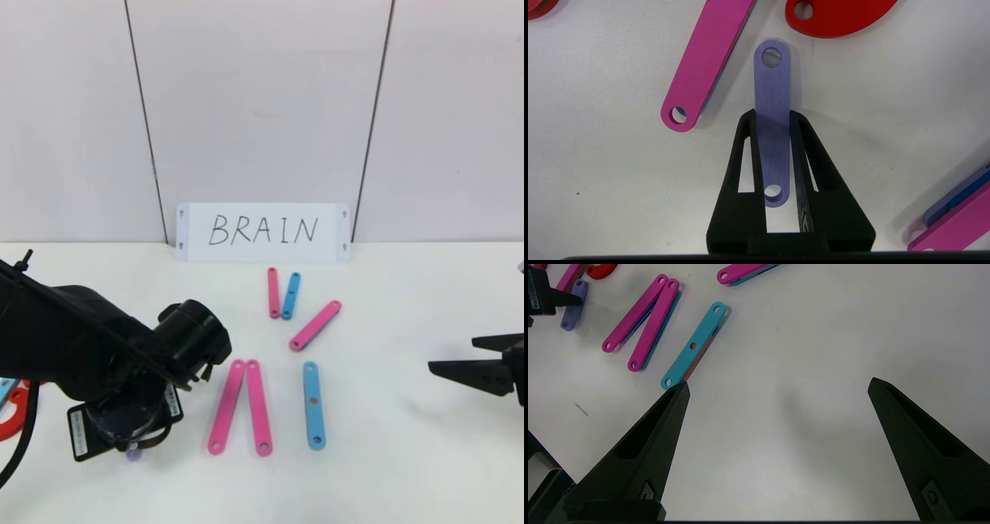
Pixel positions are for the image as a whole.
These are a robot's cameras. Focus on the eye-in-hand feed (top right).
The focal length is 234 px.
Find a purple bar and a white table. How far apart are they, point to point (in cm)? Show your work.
Purple bar: at (772, 108), depth ≈ 11.5 cm
White table: at (600, 180), depth ≈ 15.1 cm
Difference in the image plane ≈ 11.8 cm
Depth difference = 15.1 − 11.5 = 3.6 cm
Total distance = √(difference in the image plane² + depth difference²) = √(11.8² + 3.6²) = 12.3 cm
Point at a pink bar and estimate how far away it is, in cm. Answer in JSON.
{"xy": [708, 61], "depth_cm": 11.6}
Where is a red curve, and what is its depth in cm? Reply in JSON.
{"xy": [838, 18], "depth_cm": 10.9}
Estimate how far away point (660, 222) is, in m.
0.155
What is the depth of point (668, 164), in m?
0.144
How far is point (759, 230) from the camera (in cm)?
6.8
